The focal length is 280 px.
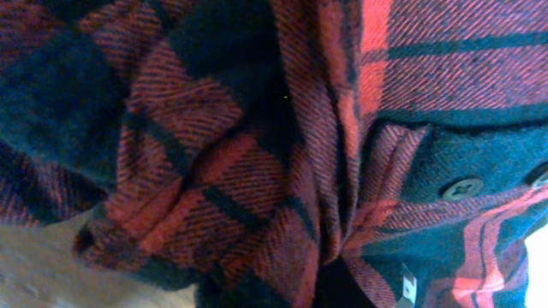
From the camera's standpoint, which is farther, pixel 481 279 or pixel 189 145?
pixel 481 279

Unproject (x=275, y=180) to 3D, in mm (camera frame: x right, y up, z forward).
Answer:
(0, -7, 71)

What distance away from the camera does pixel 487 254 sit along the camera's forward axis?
0.137 m

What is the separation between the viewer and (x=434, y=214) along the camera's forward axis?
0.096m

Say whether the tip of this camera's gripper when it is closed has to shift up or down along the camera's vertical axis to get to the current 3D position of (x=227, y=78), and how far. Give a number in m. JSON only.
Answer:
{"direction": "up", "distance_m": 0.053}

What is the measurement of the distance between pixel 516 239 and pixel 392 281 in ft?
0.291

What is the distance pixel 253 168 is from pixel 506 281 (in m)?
0.169

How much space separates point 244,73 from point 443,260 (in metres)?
0.123

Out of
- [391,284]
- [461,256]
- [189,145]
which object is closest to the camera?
[189,145]

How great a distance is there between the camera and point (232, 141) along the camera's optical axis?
2.82 inches

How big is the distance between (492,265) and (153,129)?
17.1 centimetres

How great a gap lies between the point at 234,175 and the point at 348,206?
34 mm

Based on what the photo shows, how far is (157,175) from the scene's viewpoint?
68 millimetres

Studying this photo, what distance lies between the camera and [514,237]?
14.2 centimetres

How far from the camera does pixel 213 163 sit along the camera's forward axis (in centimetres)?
7.0

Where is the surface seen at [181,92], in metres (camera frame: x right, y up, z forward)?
(-0.024, 0.015, 0.069)

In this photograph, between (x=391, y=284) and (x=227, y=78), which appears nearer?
(x=227, y=78)

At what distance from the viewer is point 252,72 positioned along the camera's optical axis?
0.070 m

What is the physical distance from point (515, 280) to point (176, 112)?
0.649 ft

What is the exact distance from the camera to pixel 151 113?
0.069m

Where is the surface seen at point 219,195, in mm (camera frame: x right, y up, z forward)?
(-14, -10, 69)

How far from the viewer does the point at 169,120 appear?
6.9cm

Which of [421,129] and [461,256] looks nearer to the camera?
[421,129]

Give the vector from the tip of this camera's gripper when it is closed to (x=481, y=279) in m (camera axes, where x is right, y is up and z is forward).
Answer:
(0.107, -0.031, 0.046)

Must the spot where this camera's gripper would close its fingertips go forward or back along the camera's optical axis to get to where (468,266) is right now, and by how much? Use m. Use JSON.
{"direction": "forward", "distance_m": 0.040}

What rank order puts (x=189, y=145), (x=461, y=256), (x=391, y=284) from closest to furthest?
(x=189, y=145) → (x=391, y=284) → (x=461, y=256)

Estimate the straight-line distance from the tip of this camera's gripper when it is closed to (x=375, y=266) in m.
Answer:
0.044
